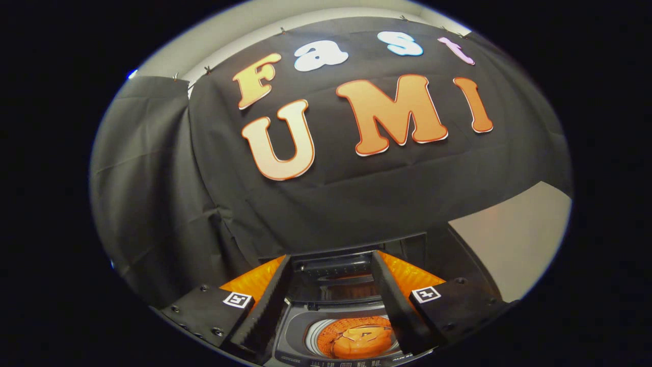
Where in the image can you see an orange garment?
(359, 339)

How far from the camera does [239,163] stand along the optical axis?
0.638 meters

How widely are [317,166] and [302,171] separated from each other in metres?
0.060

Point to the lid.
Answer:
[336,272]

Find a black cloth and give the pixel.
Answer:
(168, 204)

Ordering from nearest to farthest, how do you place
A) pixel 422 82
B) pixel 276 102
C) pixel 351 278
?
pixel 351 278 → pixel 422 82 → pixel 276 102

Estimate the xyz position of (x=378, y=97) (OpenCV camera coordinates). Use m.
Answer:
(0.160, -0.356, 0.463)

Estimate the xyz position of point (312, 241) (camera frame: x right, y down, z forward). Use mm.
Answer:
(-78, 248, 676)

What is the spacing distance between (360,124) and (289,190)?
14.90 inches

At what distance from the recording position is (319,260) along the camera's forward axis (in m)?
0.309

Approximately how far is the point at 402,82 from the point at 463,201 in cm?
55.4

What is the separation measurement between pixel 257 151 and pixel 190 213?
0.419m

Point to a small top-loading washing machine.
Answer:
(305, 331)

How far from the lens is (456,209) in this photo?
508 millimetres

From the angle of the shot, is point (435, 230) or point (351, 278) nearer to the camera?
point (351, 278)

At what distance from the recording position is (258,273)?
0.102 metres

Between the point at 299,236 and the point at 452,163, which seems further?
the point at 299,236

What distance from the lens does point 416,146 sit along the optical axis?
48.4 cm

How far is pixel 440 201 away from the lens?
51.6 cm

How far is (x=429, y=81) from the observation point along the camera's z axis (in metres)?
0.400

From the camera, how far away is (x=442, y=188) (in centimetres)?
50.2

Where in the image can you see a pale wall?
(515, 240)
